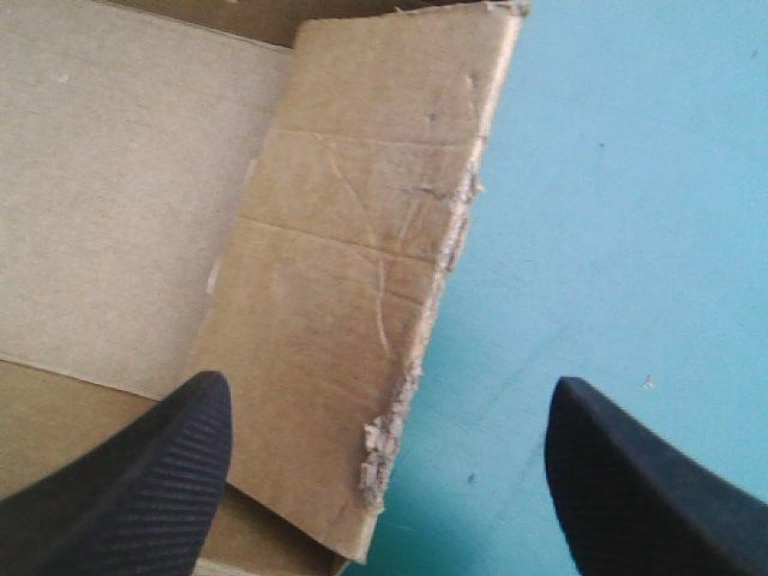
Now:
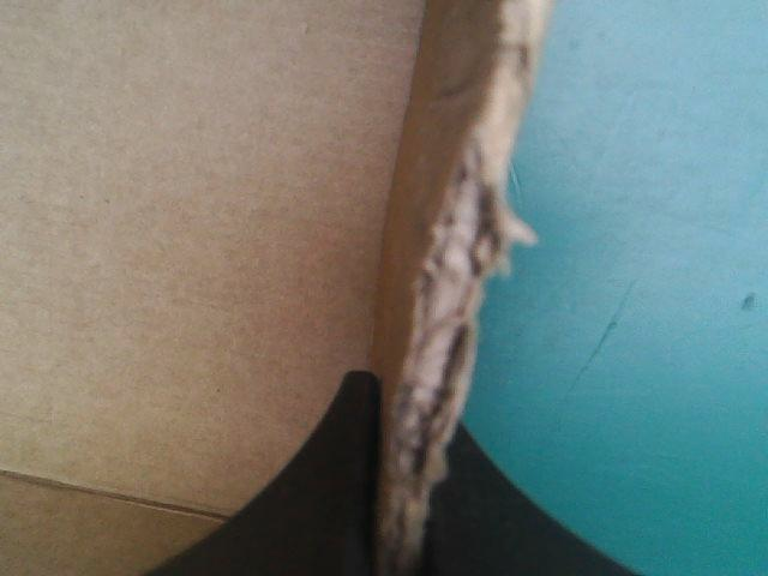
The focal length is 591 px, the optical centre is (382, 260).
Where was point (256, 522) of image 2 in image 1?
on the gripper
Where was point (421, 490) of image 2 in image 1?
on the gripper
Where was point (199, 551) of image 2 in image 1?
on the gripper
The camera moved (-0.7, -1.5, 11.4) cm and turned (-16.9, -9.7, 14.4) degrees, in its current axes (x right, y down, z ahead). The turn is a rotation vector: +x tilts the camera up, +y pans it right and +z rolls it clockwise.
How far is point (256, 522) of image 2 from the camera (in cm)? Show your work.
In image 1: it moves with the camera, so can't triangulate
Depth: about 6.9 cm
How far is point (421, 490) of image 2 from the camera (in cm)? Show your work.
In image 1: it moves with the camera, so can't triangulate
Depth: about 7.9 cm
